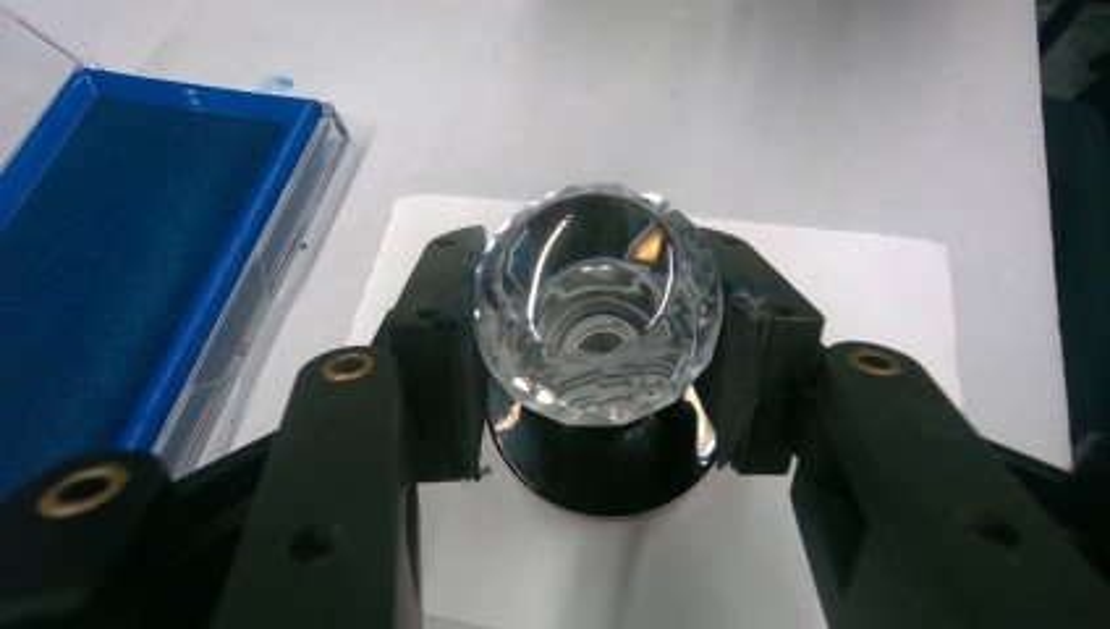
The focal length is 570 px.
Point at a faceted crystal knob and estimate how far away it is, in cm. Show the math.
Location: (598, 302)
Endpoints: (598, 187), (598, 425)
Size in the image = 425 - 187 = 238 px
Actual size ≈ 4.1 cm
Depth = focal length × actual size / size in the image = 570 × 4.1 / 238 = 9.8 cm
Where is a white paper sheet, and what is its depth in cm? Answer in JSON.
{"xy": [839, 286], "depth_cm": 13.9}
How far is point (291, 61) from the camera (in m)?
0.19
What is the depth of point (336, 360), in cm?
7.9
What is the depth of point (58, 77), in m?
0.20
